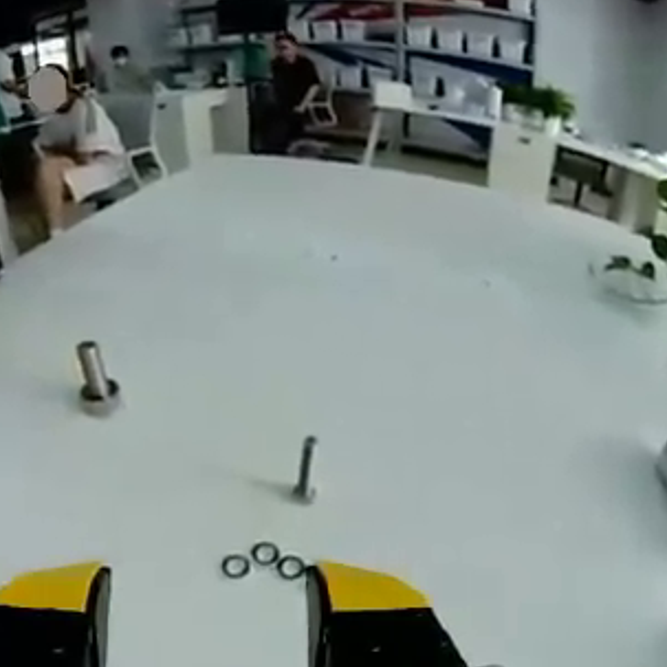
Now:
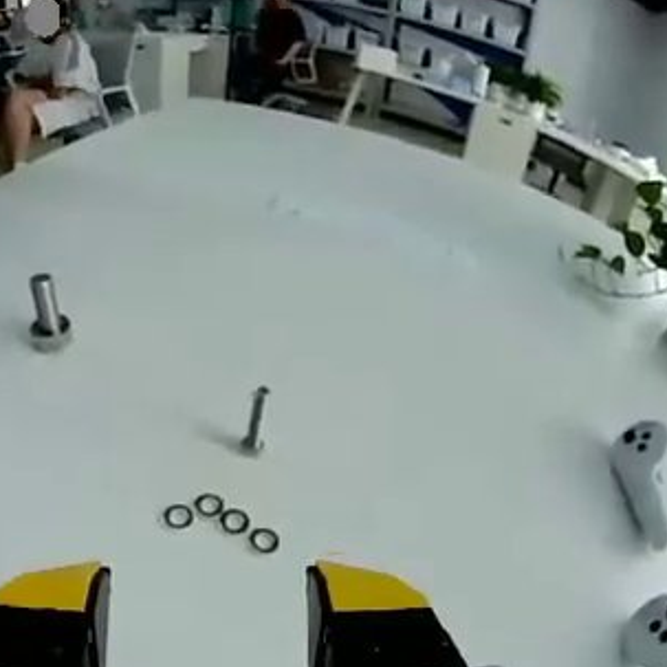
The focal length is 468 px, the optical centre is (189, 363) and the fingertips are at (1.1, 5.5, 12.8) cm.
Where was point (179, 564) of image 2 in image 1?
[235, 610]
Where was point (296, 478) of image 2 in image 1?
[347, 519]
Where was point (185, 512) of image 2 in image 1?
[241, 562]
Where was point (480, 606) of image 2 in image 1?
[527, 631]
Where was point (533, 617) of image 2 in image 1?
[581, 636]
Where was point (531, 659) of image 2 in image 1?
out of view
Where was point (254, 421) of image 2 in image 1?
[304, 470]
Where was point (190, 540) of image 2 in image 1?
[247, 588]
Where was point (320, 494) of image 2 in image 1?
[372, 534]
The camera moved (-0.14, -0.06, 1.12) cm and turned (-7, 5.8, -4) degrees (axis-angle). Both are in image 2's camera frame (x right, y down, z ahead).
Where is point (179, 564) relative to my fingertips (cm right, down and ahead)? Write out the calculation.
In image 1: (235, 610)
Lens distortion: too large to triangulate
Depth ≈ 25.9 cm
Right of the camera ≈ -0.6 cm
Down from the camera ≈ 11.9 cm
Offset = (right, down, depth) − fingertips = (-0.6, 11.9, 25.9) − (1.1, 5.5, 12.8) = (-1.7, 6.4, 13.1) cm
Between the fingers? no
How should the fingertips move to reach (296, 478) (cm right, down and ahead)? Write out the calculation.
In image 1: (347, 519)
Lens distortion: too large to triangulate
Depth ≈ 30.4 cm
Right of the camera ≈ 7.2 cm
Down from the camera ≈ 7.8 cm
Offset = (right, down, depth) − fingertips = (7.2, 7.8, 30.4) − (1.1, 5.5, 12.8) = (6.1, 2.3, 17.6) cm
Between the fingers? no
